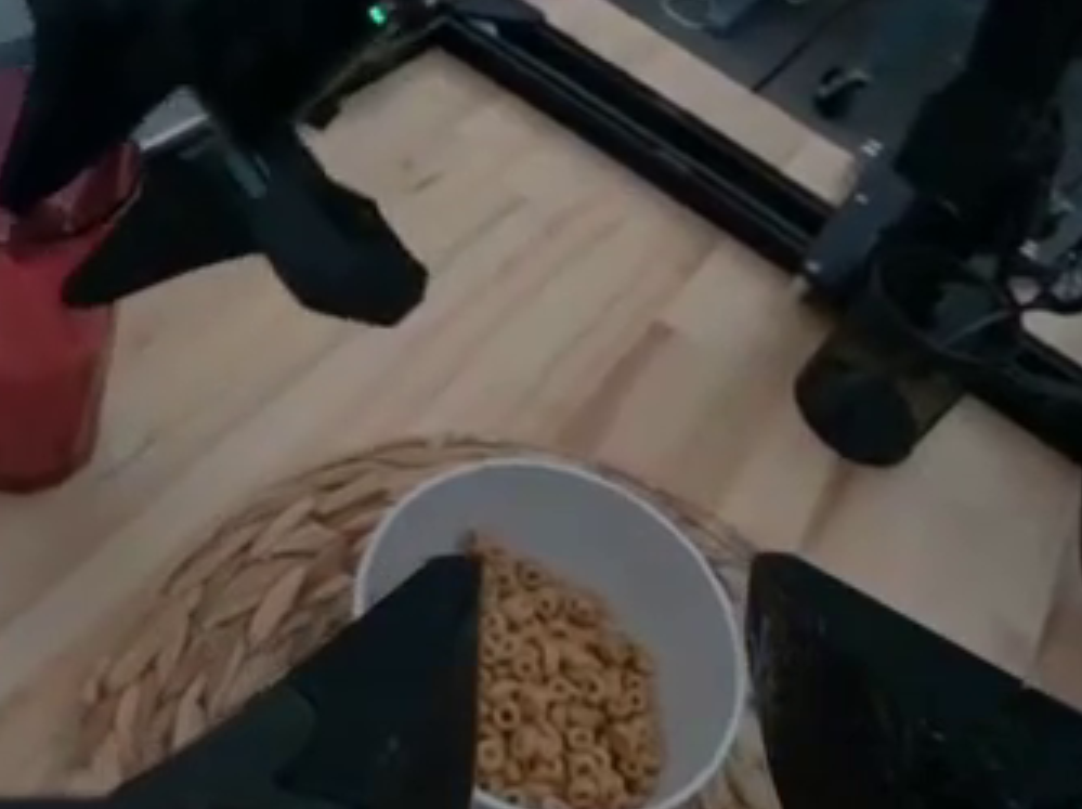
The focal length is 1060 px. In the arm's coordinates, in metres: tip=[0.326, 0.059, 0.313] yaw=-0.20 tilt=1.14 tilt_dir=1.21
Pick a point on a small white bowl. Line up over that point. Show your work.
Small white bowl: at (541, 505)
Going straight down, the gripper lands: below the picture
Error right in the picture ≈ 0.074 m
Error up in the picture ≈ 0.221 m
Picture right, in the arm's axes = (cos(yaw), sin(yaw)) = (cos(-0.20), sin(-0.20)) = (0.980, -0.199)
Picture up, in the arm's axes = (-sin(yaw), cos(yaw)) = (0.199, 0.980)
Move = error right × picture right + error up × picture up = 0.074 × (0.980, -0.199) + 0.221 × (0.199, 0.980) = (0.116, 0.202) m
Goal = tip + move = (0.326, 0.059) + (0.116, 0.202) = (0.442, 0.261) m
Distance to move = √(0.116² + 0.202²) = 0.233 m
Lined up before moving (within 0.02 m)? 0.233 ≥ 0.02, so no
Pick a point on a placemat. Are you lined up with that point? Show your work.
Placemat: at (251, 599)
Going straight down, the gripper lands: below the picture
Error right in the picture ≈ -0.032 m
Error up in the picture ≈ 0.188 m
Picture right, in the arm's axes = (cos(yaw), sin(yaw)) = (cos(-0.20), sin(-0.20)) = (0.980, -0.199)
Picture up, in the arm's axes = (-sin(yaw), cos(yaw)) = (0.199, 0.980)
Move = error right × picture right + error up × picture up = -0.032 × (0.980, -0.199) + 0.188 × (0.199, 0.980) = (0.006, 0.191) m
Goal = tip + move = (0.326, 0.059) + (0.006, 0.191) = (0.332, 0.250) m
Distance to move = √(0.006² + 0.191²) = 0.191 m
Lined up (within 0.02 m)? 0.191 ≥ 0.02, so no
